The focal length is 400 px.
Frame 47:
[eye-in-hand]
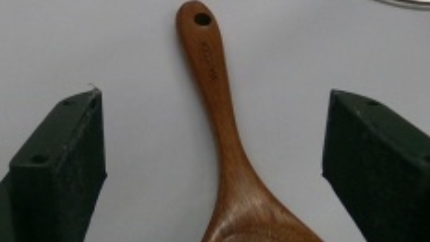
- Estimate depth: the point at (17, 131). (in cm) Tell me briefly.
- 23.9 cm.
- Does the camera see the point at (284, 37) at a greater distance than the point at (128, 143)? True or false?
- True
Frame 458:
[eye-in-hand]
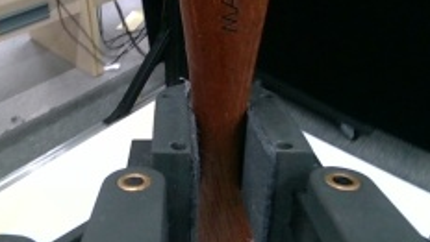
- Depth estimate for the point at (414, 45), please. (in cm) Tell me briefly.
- 119.1 cm, roughly.
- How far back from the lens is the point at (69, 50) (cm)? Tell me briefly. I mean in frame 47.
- 26.2 cm, roughly.
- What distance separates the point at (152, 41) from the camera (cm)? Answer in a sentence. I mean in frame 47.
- The point at (152, 41) sits about 26.7 cm away.
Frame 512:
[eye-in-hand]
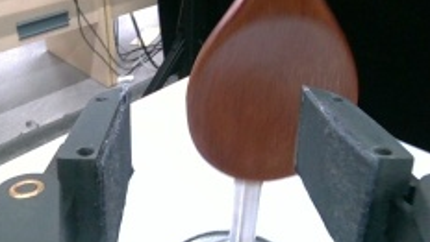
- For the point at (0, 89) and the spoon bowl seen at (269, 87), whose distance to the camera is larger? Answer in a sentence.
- It would be the point at (0, 89).
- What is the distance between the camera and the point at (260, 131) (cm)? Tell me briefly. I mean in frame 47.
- Approximately 24.9 cm.
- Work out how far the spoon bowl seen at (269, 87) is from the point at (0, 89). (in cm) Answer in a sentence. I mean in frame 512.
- It comes to 177.0 cm.
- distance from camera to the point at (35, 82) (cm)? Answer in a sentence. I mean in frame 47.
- The camera is 25.3 cm from the point at (35, 82).
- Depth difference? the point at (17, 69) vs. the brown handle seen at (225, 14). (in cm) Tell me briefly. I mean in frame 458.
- About 162.9 cm further away.
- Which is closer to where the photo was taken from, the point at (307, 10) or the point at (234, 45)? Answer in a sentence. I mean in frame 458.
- The point at (234, 45) is the nearer one.
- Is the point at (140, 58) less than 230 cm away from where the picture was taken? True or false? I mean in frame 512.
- True
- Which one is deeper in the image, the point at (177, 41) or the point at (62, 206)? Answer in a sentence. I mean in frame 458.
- It would be the point at (177, 41).
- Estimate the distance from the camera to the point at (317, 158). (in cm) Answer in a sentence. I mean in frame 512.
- I'd estimate 9.5 cm.
